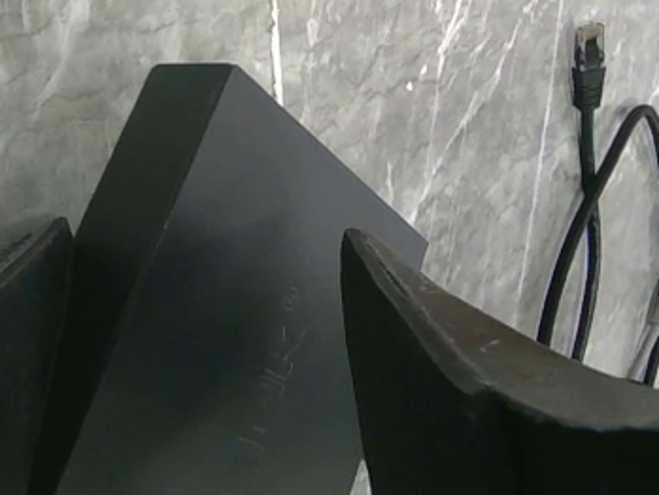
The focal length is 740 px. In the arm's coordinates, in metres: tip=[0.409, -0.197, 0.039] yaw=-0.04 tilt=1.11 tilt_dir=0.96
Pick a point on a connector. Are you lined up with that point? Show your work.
Connector: pixel (588, 70)
Spot straight below the gripper: (202, 243)
Offset right in the image ≈ 0.275 m
Offset up in the image ≈ 0.055 m
Image right, in the arm's axes = (cos(yaw), sin(yaw)) = (cos(-0.04), sin(-0.04)) = (0.999, -0.040)
Image up, in the arm's axes = (-sin(yaw), cos(yaw)) = (0.040, 0.999)
Move = offset right · image right + offset up · image up = 0.275 · (0.999, -0.040) + 0.055 · (0.040, 0.999) = (0.277, 0.044) m
Goal = tip + move = (0.409, -0.197) + (0.277, 0.044) = (0.686, -0.153) m
Distance to move = √(0.277² + 0.044²) = 0.280 m
Lined up (within 0.02 m)? 0.280 ≥ 0.02, so no
